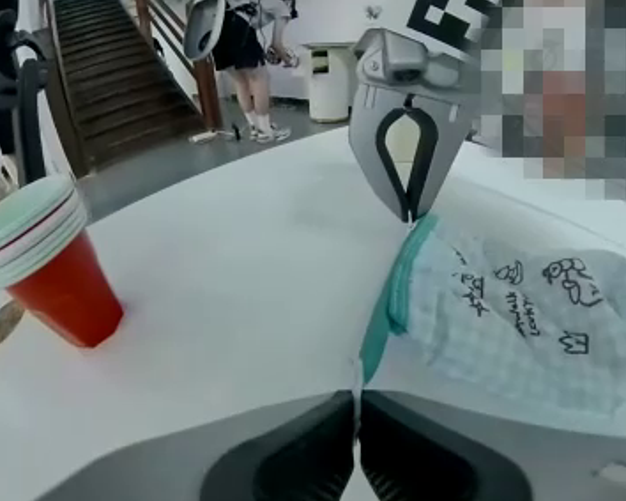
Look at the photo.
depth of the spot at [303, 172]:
361 millimetres
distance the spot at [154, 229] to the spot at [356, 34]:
2938 millimetres
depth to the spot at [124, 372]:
143 millimetres
